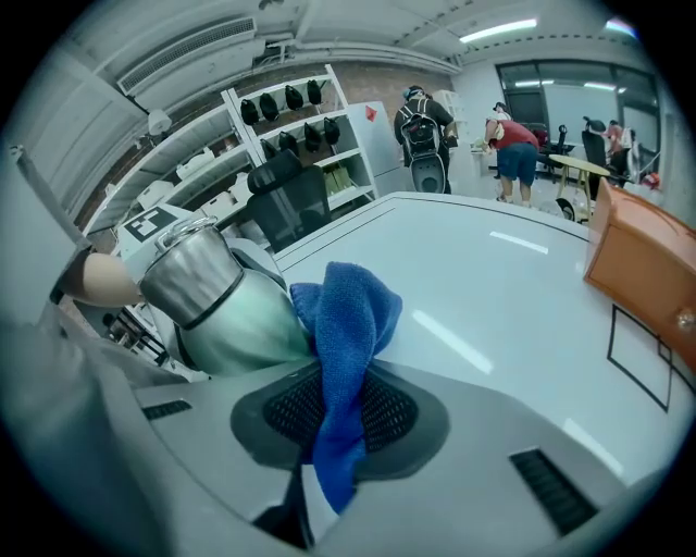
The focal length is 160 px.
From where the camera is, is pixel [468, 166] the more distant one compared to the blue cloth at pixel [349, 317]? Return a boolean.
True

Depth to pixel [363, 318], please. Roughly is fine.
Approx. 9cm.

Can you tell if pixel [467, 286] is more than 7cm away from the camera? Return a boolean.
True

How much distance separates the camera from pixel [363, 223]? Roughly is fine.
Approx. 36cm.

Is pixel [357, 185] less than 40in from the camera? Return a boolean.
False

